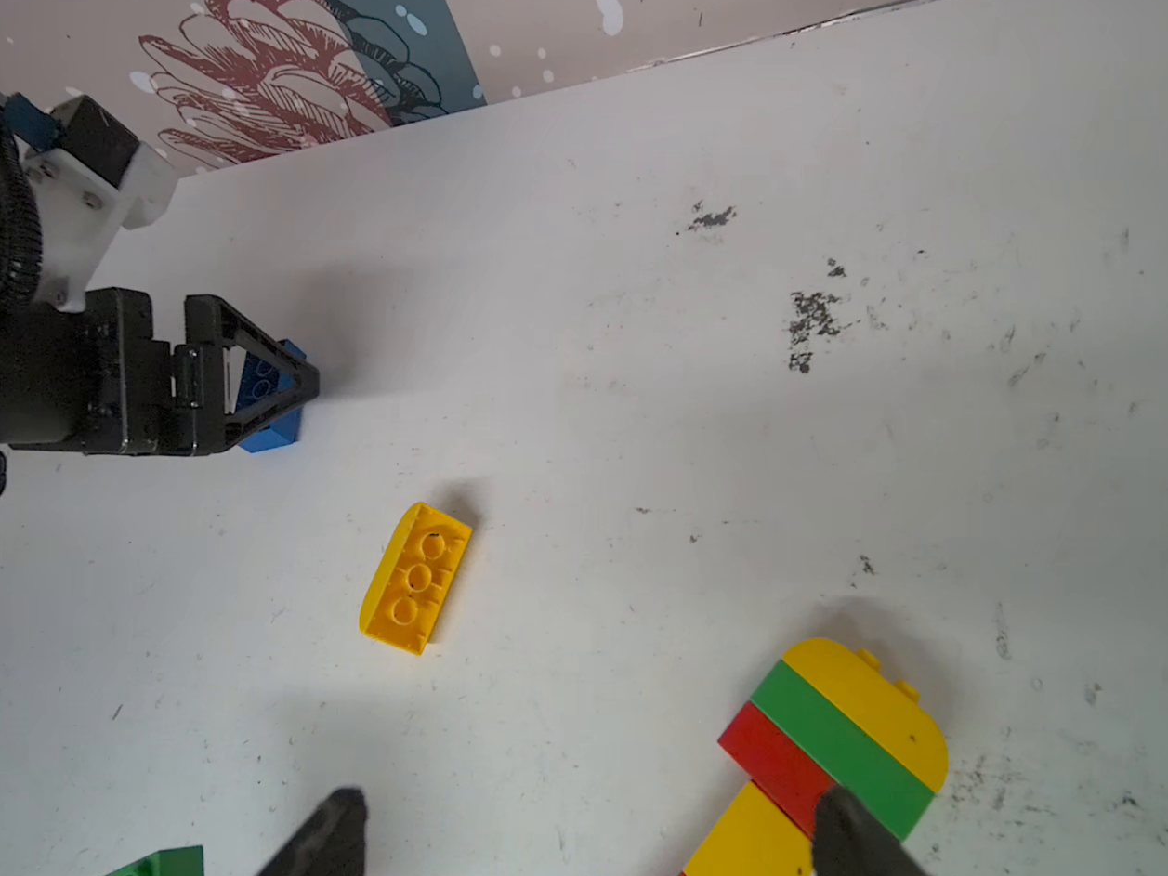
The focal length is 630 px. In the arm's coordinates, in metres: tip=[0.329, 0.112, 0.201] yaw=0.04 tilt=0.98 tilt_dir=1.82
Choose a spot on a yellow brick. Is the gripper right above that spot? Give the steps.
Yellow brick: at (752, 862)
Where the gripper would land: (717, 818)
Error right in the picture ≈ 0.011 m
Error up in the picture ≈ -0.012 m
Picture right, in the arm's axes = (cos(yaw), sin(yaw)) = (cos(0.04), sin(0.04)) = (0.999, 0.040)
Picture up, in the arm's axes = (-sin(yaw), cos(yaw)) = (-0.040, 0.999)
Move = error right × picture right + error up × picture up = 0.011 × (0.999, 0.040) + (-0.012) × (-0.040, 0.999) = (0.011, -0.012) m
Goal = tip + move = (0.329, 0.112) + (0.011, -0.012) = (0.340, 0.100) m
Distance to move = √(0.011² + (-0.012)²) = 0.016 m
Lined up (within 0.02 m)? 0.016 < 0.02, so yes
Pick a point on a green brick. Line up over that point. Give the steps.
Green brick: at (789, 699)
Where the gripper would land: (717, 818)
Error right in the picture ≈ 0.030 m
Error up in the picture ≈ 0.037 m
Picture right, in the arm's axes = (cos(yaw), sin(yaw)) = (cos(0.04), sin(0.04)) = (0.999, 0.040)
Picture up, in the arm's axes = (-sin(yaw), cos(yaw)) = (-0.040, 0.999)
Move = error right × picture right + error up × picture up = 0.030 × (0.999, 0.040) + 0.037 × (-0.040, 0.999) = (0.028, 0.038) m
Goal = tip + move = (0.329, 0.112) + (0.028, 0.038) = (0.357, 0.150) m
Distance to move = √(0.028² + 0.038²) = 0.047 m
Already lined up (within 0.02 m)? 0.047 ≥ 0.02, so no
